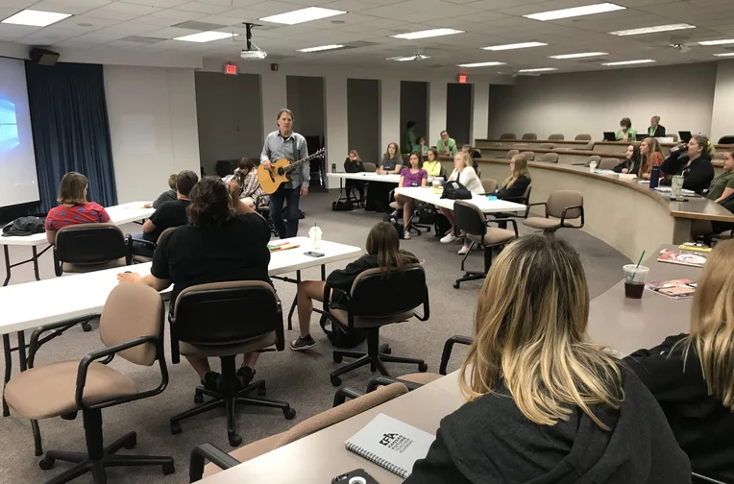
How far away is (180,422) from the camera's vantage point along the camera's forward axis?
9.64 ft

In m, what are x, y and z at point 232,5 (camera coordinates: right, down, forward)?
(-1.45, -2.56, 6.02)

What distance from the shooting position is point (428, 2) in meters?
6.03

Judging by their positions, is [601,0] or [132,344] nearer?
[132,344]

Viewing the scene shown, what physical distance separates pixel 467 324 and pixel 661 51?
9333 mm

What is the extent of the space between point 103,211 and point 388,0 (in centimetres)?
359

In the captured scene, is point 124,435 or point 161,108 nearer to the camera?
point 124,435

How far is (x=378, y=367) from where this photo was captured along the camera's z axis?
3436 millimetres

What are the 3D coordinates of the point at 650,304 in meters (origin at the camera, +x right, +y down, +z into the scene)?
(1.30, 0.29, 2.55)

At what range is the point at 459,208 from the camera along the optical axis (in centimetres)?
545

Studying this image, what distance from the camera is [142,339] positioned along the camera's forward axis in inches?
93.0

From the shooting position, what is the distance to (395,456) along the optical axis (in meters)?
1.42

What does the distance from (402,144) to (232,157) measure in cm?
477

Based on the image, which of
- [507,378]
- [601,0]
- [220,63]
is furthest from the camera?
[220,63]

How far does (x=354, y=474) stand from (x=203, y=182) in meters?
1.84

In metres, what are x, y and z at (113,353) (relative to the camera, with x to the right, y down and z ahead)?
(-1.04, 0.46, 2.28)

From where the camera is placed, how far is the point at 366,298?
3061mm

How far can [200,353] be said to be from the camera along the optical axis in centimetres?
275

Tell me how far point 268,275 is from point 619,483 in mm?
2423

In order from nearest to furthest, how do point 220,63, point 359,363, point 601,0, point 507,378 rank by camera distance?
point 507,378, point 359,363, point 601,0, point 220,63

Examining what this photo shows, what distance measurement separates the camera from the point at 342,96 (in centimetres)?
1326

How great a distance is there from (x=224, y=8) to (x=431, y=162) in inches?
155
